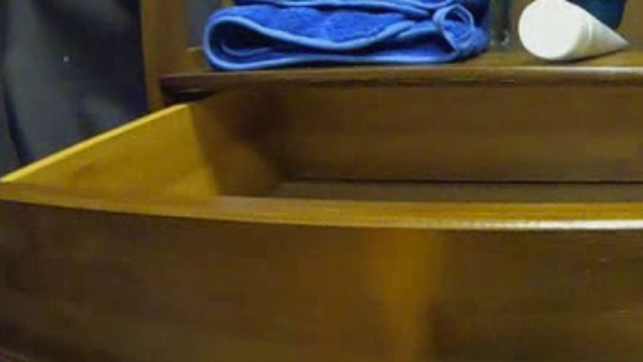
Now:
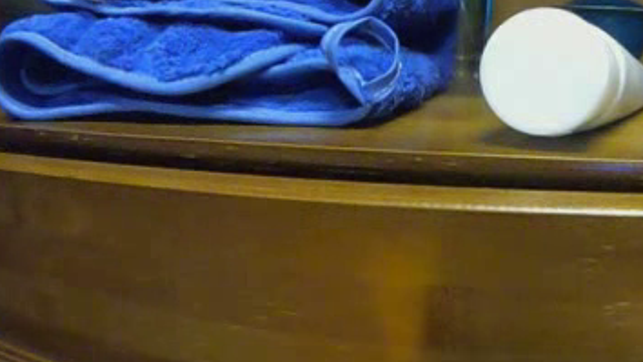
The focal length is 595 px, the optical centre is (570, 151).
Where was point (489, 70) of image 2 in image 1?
[521, 36]
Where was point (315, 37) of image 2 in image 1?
[425, 16]
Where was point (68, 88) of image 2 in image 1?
[262, 50]
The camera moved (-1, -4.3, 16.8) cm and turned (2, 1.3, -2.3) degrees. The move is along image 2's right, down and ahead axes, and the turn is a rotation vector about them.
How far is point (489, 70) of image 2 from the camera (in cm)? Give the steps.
Same point in image 1: (521, 36)
Lens distortion: too large to triangulate
Depth by eye ~ 15.5 cm
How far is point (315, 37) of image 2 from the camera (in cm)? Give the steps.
Same point in image 1: (425, 16)
Lens distortion: too large to triangulate
Depth by eye ~ 18.4 cm
